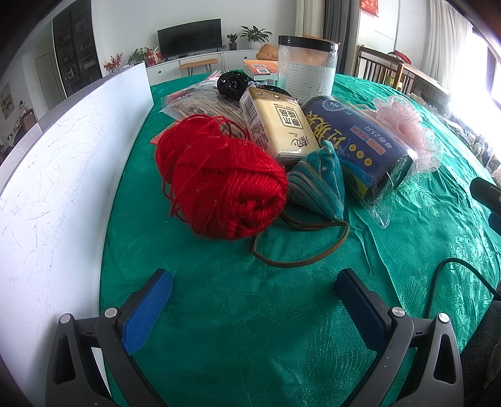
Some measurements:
> Width across the red yarn ball located at <228, 188>, please. Report lengths in centimeters. Answer in JSON.
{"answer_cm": 5.6}
